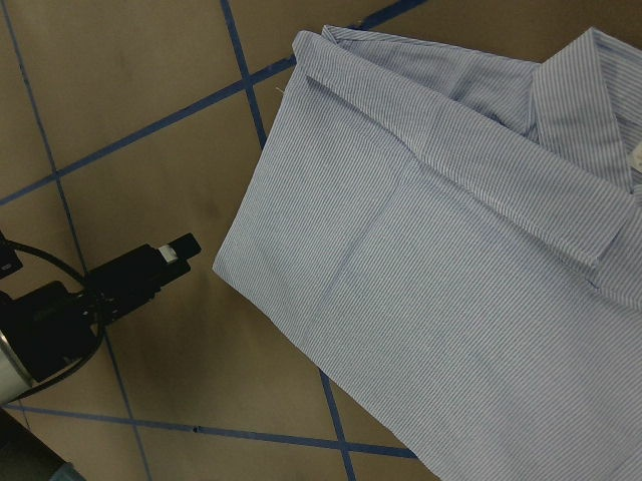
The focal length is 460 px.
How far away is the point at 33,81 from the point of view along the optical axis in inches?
25.75

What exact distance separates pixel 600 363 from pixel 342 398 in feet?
0.797

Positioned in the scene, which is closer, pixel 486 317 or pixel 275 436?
pixel 486 317

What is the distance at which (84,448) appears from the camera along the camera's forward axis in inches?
32.11

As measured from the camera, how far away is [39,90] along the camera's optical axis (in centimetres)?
65.0

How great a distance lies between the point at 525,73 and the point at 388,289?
0.203 meters

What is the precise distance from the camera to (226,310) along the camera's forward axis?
547mm

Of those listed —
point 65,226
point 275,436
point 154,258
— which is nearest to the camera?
point 154,258

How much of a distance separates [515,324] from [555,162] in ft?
0.419

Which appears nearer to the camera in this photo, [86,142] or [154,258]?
[154,258]

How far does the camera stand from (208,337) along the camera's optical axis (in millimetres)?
574

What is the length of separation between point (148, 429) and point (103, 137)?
42.7 centimetres

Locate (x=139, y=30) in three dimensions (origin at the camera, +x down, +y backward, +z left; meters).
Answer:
(-0.235, -0.521, 0.205)

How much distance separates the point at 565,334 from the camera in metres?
0.351

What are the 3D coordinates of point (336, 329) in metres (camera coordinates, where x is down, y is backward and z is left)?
(0.089, -0.456, -0.014)

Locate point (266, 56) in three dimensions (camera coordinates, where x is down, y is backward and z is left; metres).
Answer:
(-0.174, -0.441, 0.053)

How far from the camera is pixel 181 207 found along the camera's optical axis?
0.550 m

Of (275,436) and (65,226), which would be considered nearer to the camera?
(275,436)

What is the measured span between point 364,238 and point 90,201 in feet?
1.399

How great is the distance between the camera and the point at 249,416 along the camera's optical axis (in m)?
0.566

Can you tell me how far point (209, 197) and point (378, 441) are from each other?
316mm

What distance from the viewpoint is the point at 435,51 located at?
0.357 metres

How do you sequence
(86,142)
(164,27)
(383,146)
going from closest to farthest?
1. (383,146)
2. (164,27)
3. (86,142)
